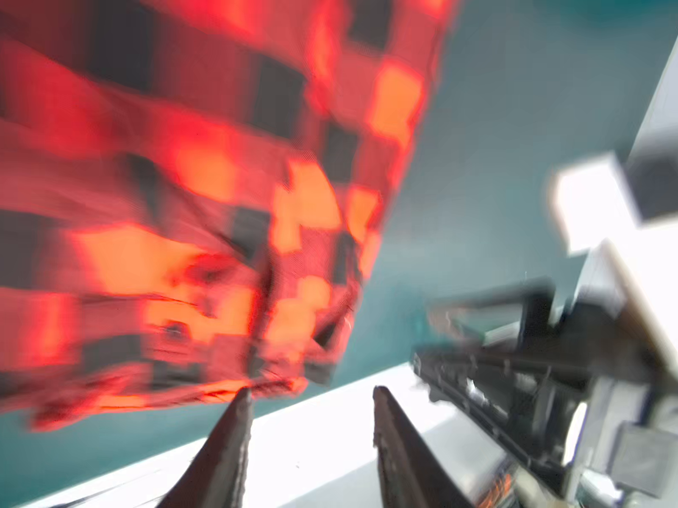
Need depth of the red-and-black shirt at 173,198 from the camera. In centimetres, please. -> 14.8
I want to know how far the surface at 51,355 is from the camera. In centimetres, please. -> 14.8
Is the surface at 21,28 less than 20 centimeters out from the lens? -> Yes
Camera distance of the surface at 359,339 (centimetres)? -> 29.9
From where the camera sits, does the surface at 143,180 lie nearer than the surface at 122,383? -> Yes
Estimate the camera's range to the surface at 622,229. In centimetres, please. -> 14.2
What's the spatial distance between the red-and-black shirt at 173,198 and the surface at 622,229 (centimetres)? -> 22.0
From where this photo was taken, how far away is the surface at 246,311 (centimetres)? -> 20.3
